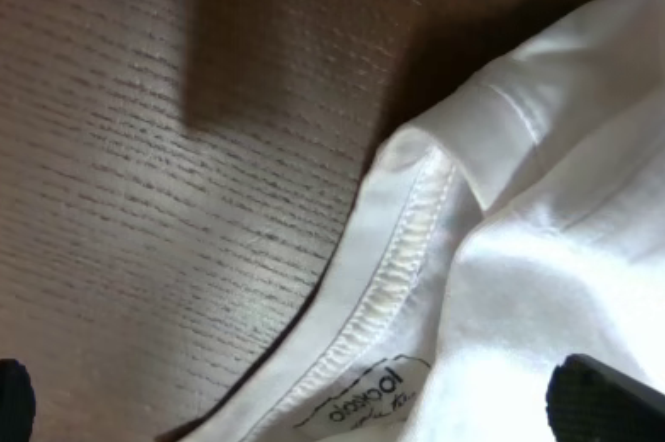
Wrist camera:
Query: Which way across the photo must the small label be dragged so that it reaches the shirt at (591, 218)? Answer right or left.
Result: right
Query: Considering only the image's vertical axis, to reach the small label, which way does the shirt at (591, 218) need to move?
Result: down
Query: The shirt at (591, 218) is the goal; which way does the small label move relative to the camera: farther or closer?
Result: closer
